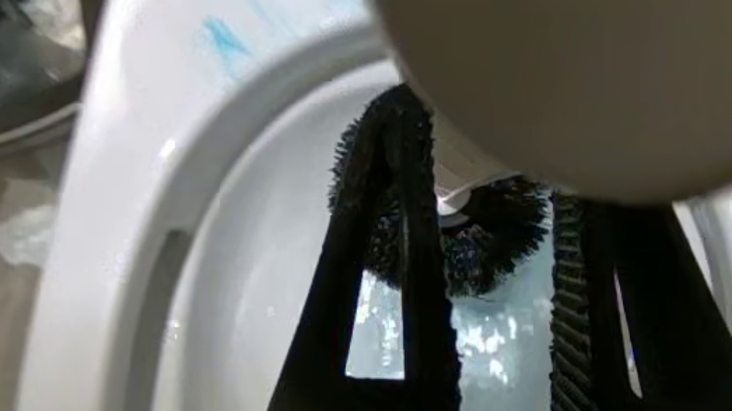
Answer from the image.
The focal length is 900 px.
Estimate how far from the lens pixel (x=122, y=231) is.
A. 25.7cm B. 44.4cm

B

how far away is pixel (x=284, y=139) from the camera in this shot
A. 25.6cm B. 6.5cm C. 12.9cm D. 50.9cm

D

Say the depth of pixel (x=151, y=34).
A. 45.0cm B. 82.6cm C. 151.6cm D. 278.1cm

A

